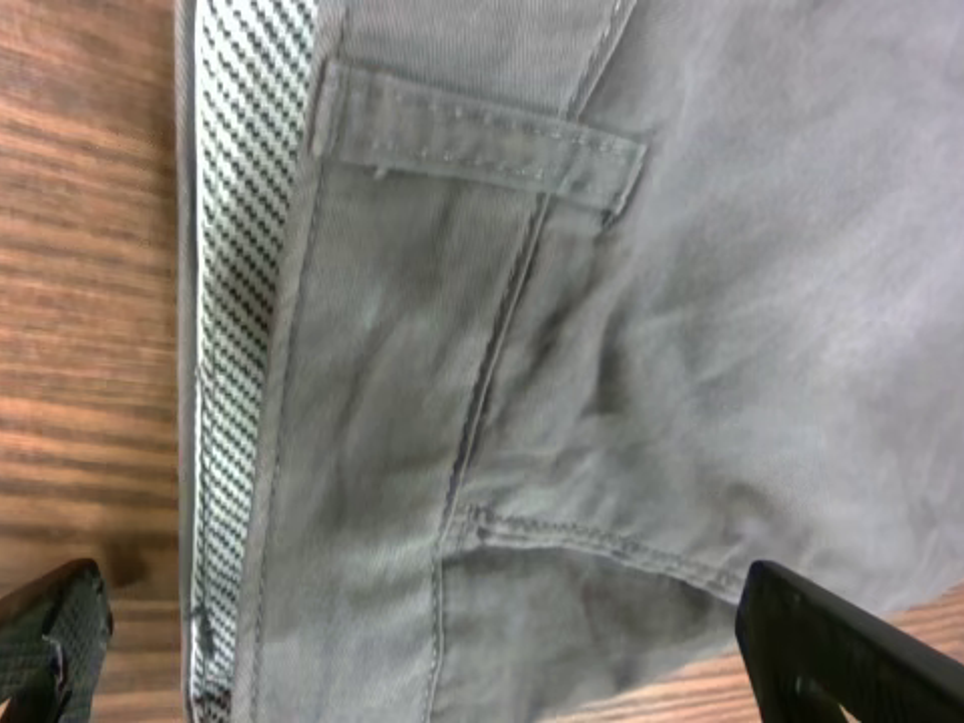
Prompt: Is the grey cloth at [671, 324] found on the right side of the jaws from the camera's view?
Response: yes

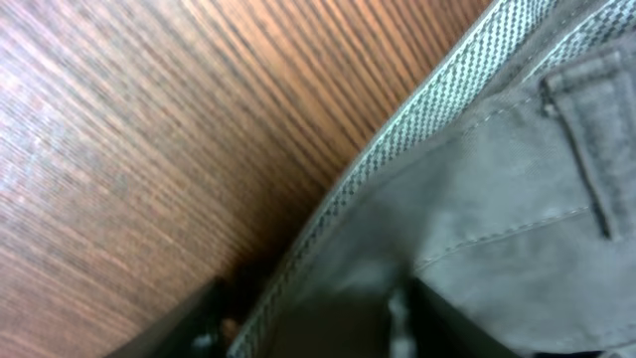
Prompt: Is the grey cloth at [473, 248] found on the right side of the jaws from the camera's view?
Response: yes

